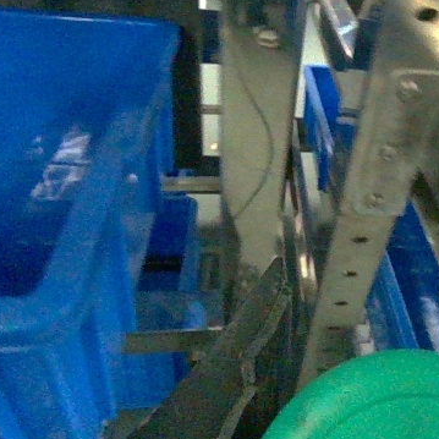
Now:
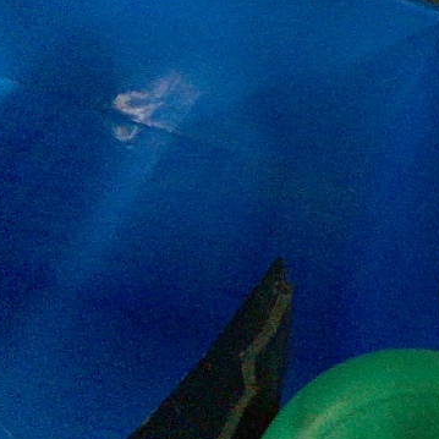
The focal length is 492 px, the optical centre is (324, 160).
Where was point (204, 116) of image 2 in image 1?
[24, 140]
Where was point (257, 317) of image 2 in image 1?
on the gripper
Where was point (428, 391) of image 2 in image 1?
on the gripper
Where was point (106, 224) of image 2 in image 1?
out of view
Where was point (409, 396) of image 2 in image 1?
on the gripper
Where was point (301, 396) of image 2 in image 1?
on the gripper
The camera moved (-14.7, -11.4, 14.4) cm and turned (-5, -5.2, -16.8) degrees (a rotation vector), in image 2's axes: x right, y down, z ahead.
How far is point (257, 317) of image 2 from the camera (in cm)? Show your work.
In image 1: it moves with the camera, so can't triangulate
Estimated depth ≈ 7.9 cm
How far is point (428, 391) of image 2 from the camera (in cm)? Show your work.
In image 1: it moves with the camera, so can't triangulate
Estimated depth ≈ 6.5 cm
